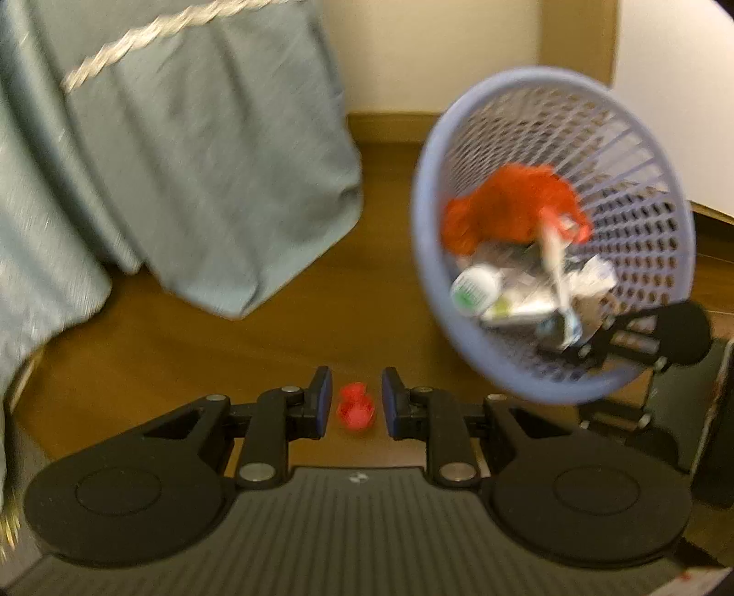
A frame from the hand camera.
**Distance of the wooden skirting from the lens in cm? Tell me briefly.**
Looks like 63.4 cm.

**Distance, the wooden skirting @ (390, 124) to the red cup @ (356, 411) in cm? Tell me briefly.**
Estimated: 56.9 cm.

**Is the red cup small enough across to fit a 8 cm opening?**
yep

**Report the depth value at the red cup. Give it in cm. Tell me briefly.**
Close to 29.8 cm.

